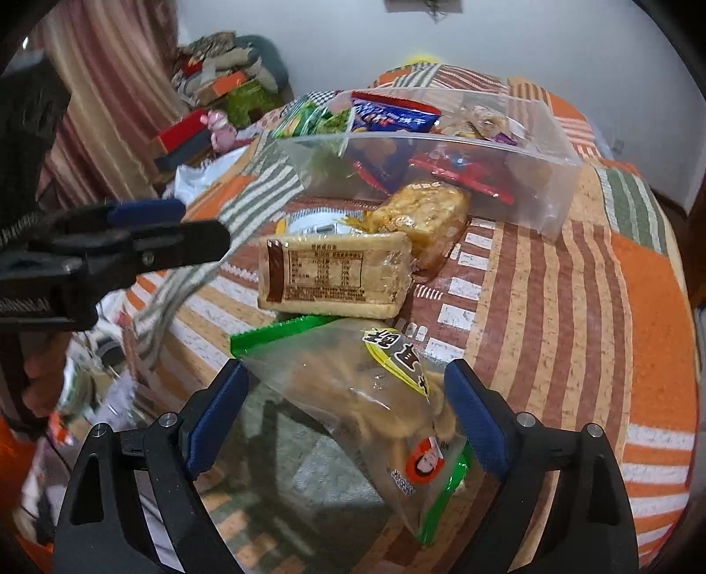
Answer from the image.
How far from the camera would you say the surface at (151,367) is? A rough figure will do.
About 6in.
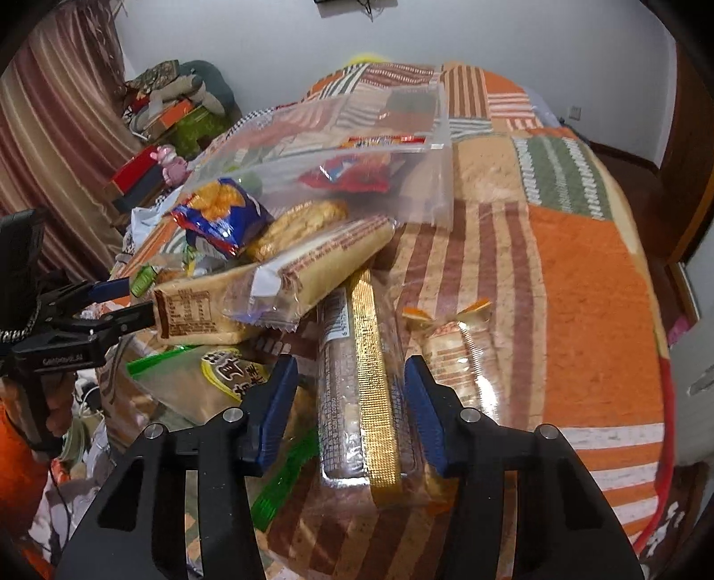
How far from the camera would you say the surface at (485,305) is? A rough figure will do.
About 6in.
